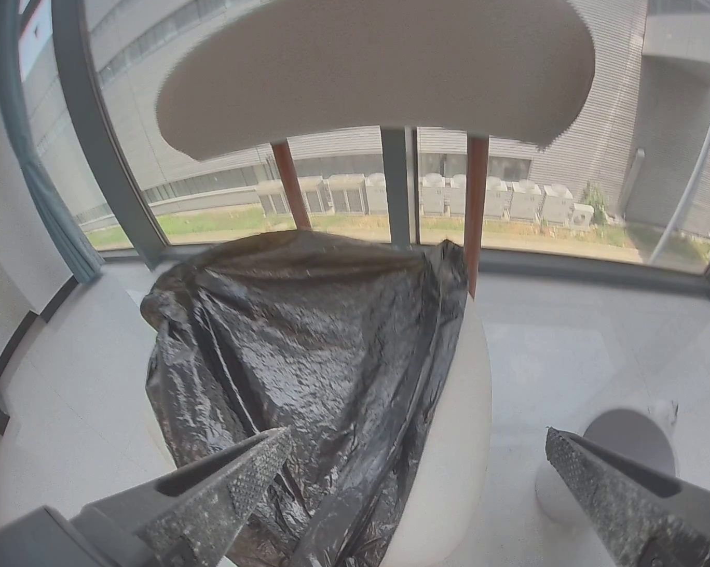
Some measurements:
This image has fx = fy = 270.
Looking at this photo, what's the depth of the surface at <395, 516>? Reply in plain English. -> The surface at <395, 516> sits 0.155 meters from the camera.
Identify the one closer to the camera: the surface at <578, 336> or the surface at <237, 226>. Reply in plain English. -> Of the surface at <578, 336> and the surface at <237, 226>, the shallower in depth is the surface at <578, 336>.
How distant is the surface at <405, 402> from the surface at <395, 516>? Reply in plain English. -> Straight-line distance, the surface at <395, 516> to the surface at <405, 402>: 0.092 meters.
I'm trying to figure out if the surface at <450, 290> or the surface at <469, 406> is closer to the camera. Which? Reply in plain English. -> In this photo, of the surface at <450, 290> and the surface at <469, 406>, the one closer to the camera is the surface at <469, 406>.
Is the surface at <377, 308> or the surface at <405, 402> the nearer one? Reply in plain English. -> In the comparison between the surface at <377, 308> and the surface at <405, 402>, the closer to the camera is the surface at <405, 402>.
